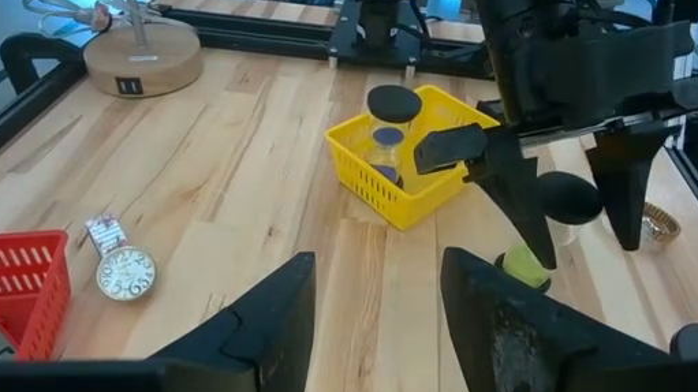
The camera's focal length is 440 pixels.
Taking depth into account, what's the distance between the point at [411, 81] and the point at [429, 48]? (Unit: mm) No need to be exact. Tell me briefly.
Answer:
Around 67 millimetres.
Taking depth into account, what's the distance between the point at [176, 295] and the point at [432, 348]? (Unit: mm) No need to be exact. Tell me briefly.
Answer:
Around 197 millimetres.
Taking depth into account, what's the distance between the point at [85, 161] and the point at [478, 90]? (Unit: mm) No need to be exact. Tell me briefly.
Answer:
Around 478 millimetres.
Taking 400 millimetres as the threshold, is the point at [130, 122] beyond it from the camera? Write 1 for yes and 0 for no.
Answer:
1
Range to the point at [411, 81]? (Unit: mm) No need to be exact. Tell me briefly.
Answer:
I'd say 598 millimetres.
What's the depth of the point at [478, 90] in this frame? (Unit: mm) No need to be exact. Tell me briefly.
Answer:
Depth: 592 millimetres.
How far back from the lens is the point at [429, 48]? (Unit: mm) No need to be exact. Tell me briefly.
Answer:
Looks like 625 millimetres.
